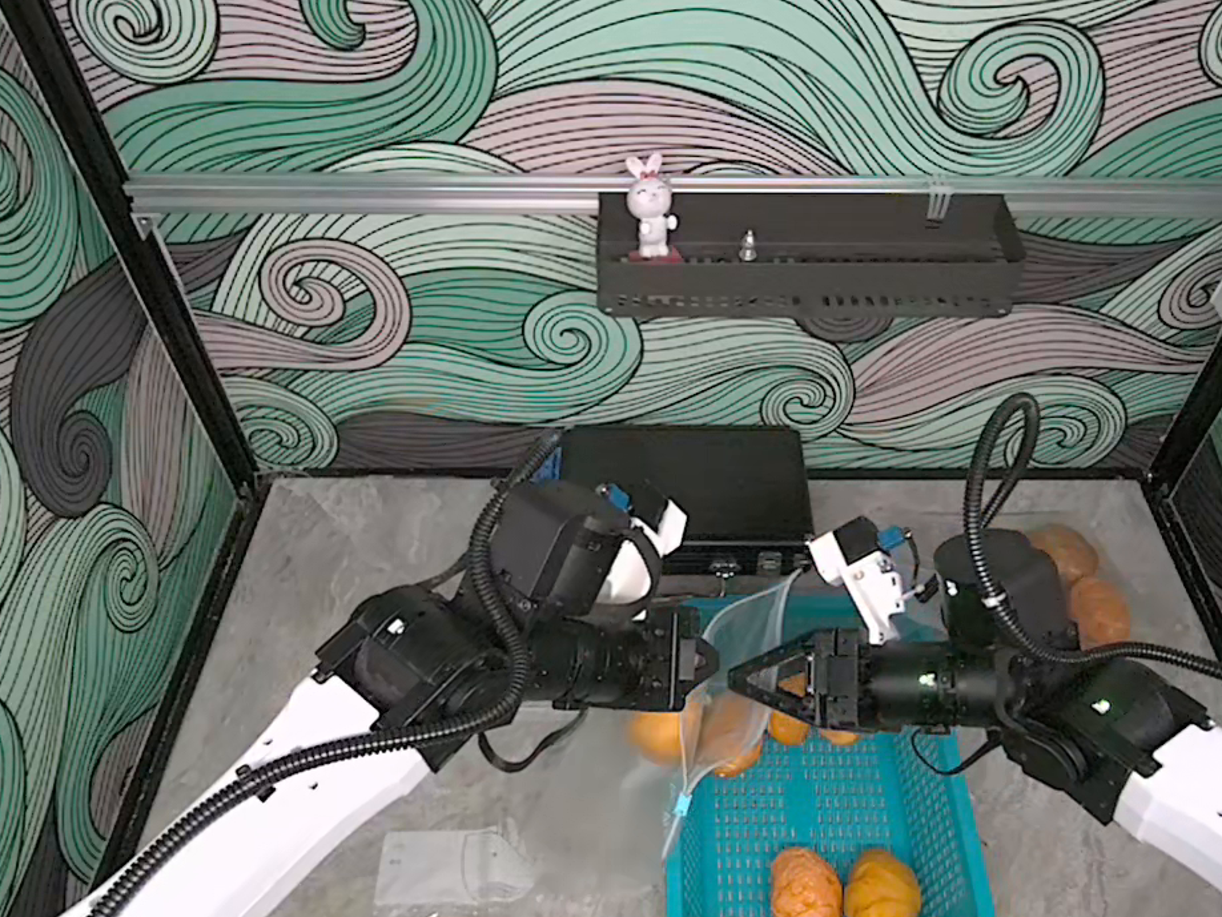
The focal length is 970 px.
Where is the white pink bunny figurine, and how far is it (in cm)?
(648, 196), 90.5 cm
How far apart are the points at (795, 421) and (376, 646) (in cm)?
84.4
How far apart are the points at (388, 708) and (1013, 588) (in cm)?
34.4
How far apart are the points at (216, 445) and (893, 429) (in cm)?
85.0
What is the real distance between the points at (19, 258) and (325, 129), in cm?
29.9
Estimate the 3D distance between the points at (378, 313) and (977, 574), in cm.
81.0
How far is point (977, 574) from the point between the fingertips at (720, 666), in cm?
20.6
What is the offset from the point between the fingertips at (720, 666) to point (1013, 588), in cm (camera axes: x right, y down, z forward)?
15.7, -6.0, -13.8
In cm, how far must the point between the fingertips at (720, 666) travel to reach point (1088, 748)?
25.0
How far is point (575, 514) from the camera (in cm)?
50.2
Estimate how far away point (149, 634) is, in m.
1.063
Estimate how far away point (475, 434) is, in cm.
123.2
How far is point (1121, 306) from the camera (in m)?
1.096
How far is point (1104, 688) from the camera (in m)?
0.546
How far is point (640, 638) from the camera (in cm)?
59.7
